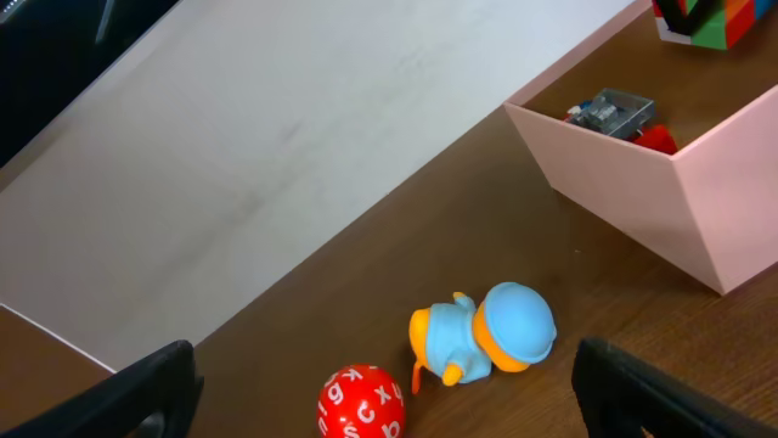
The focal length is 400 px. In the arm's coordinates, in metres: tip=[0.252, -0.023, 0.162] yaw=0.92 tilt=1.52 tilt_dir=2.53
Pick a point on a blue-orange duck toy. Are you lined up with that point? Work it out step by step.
Blue-orange duck toy: pixel (466, 336)
Going straight down, the gripper lands: below the image
Gap right in the image ≈ -0.035 m
Gap up in the image ≈ 0.133 m
Image right, in the arm's axes = (cos(yaw), sin(yaw)) = (cos(0.92), sin(0.92)) = (0.606, 0.796)
Image up, in the arm's axes = (-sin(yaw), cos(yaw)) = (-0.796, 0.606)
Move = gap right × image right + gap up × image up = -0.035 × (0.606, 0.796) + 0.133 × (-0.796, 0.606) = (-0.127, 0.053) m
Target = tip + move = (0.252, -0.023) + (-0.127, 0.053) = (0.125, 0.030) m
Length of the move = √((-0.127)² + 0.053²) = 0.138 m
Lined up (within 0.02 m)? 0.138 ≥ 0.02, so no
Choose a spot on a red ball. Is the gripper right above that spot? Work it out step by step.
Red ball: pixel (360, 413)
Going straight down, the gripper lands: below the image
Gap right in the image ≈ -0.113 m
Gap up in the image ≈ 0.096 m
Image right, in the arm's axes = (cos(yaw), sin(yaw)) = (cos(0.92), sin(0.92)) = (0.606, 0.796)
Image up, in the arm's axes = (-sin(yaw), cos(yaw)) = (-0.796, 0.606)
Move = gap right × image right + gap up × image up = -0.113 × (0.606, 0.796) + 0.096 × (-0.796, 0.606) = (-0.145, -0.032) m
Target = tip + move = (0.252, -0.023) + (-0.145, -0.032) = (0.107, -0.055) m
Length of the move = √((-0.145)² + (-0.032)²) = 0.148 m
Lined up (within 0.02 m)? 0.148 ≥ 0.02, so no
